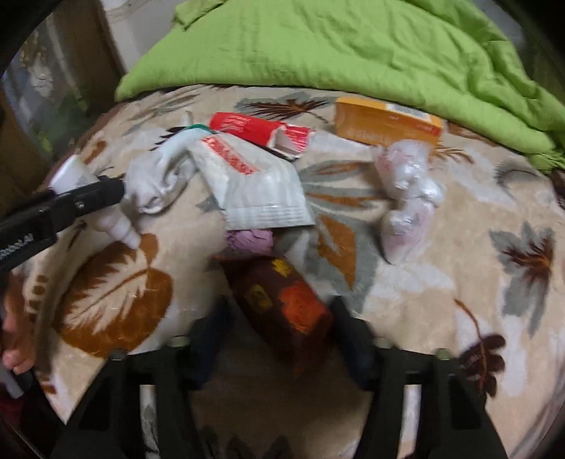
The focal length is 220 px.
Planning a pinch grasp on the dark red candy wrapper at column 281, row 306: how wide is it?
approximately 3.4 cm
From the dark red candy wrapper at column 281, row 306, how far is the orange box at column 362, row 120?
approximately 17.7 cm
From where this photo was taken, how far away is the orange box at column 362, row 120?
approximately 16.6 cm
What depth would a depth sensor at the camera report for the dark red candy wrapper at column 281, row 306?
approximately 9.2 cm
